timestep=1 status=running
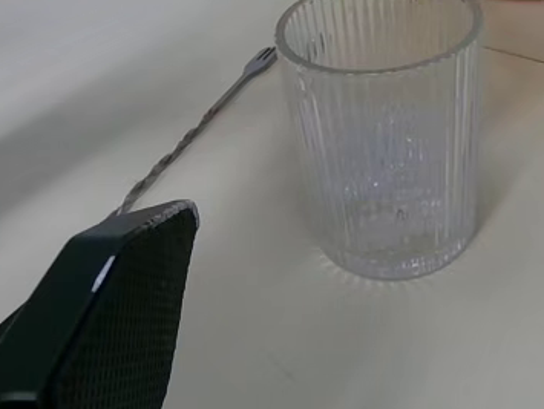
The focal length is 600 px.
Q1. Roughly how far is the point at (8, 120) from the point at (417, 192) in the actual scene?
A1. 264 mm

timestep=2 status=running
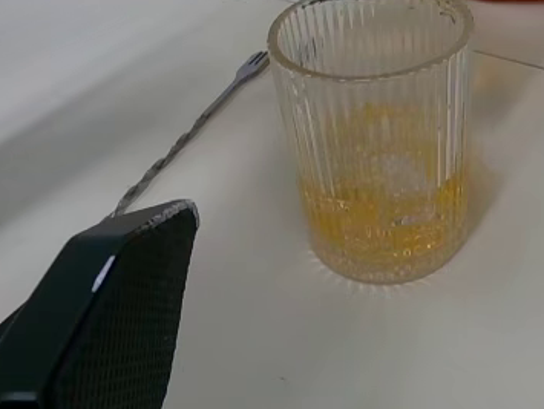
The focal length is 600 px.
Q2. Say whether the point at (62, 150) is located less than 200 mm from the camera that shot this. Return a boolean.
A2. false

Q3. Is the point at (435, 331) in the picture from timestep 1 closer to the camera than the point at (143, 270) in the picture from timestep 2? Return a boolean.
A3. false

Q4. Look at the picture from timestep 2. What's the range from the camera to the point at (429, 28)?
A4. 206 mm

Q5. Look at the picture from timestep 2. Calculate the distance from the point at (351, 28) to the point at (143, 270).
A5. 162 mm

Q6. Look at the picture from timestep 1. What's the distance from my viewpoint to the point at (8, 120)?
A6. 365 mm

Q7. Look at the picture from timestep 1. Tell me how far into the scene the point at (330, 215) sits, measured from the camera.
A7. 223 mm

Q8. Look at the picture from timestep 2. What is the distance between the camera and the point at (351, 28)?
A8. 218 mm

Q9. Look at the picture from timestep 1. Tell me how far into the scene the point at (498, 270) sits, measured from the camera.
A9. 225 mm

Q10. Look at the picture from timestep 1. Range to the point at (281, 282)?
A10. 243 mm

